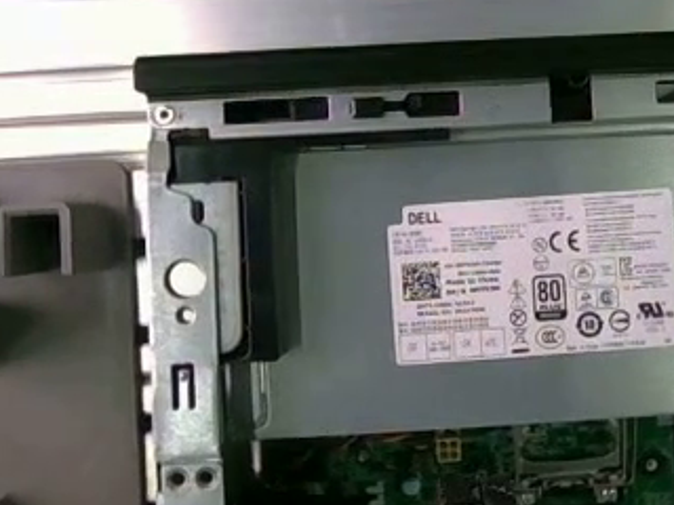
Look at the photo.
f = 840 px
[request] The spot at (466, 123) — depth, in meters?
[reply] That's 0.210 meters.
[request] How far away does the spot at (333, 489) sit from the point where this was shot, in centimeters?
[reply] I'd say 37.0 centimeters.
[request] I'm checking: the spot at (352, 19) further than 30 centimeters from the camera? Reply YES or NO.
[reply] YES
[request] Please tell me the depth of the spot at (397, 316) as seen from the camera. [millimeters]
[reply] Depth: 223 millimeters.
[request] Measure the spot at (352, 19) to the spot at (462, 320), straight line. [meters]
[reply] Approximately 0.201 meters.
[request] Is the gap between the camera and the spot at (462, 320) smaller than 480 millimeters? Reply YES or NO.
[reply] YES
